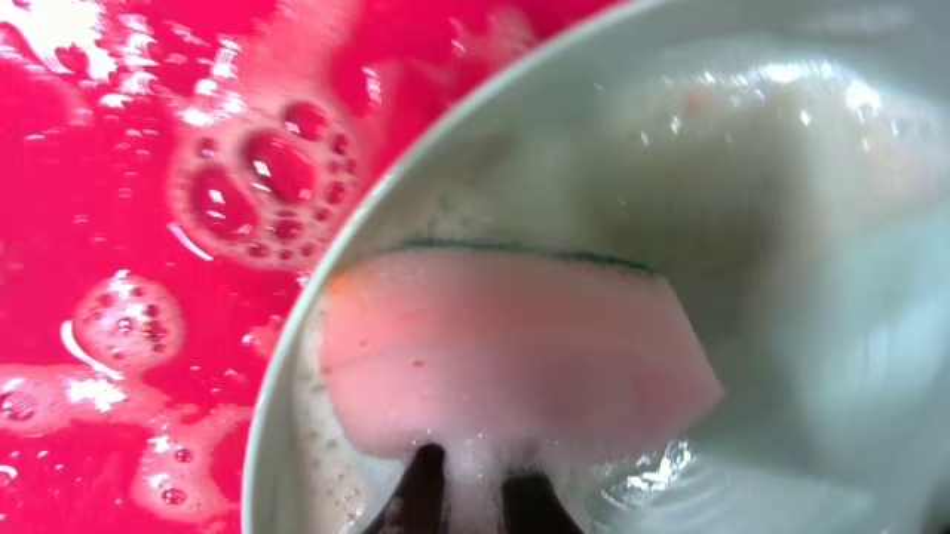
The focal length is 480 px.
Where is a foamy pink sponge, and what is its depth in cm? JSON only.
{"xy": [502, 349], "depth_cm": 8.0}
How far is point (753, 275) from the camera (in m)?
0.101
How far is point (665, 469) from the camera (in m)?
0.110
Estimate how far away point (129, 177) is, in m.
0.074
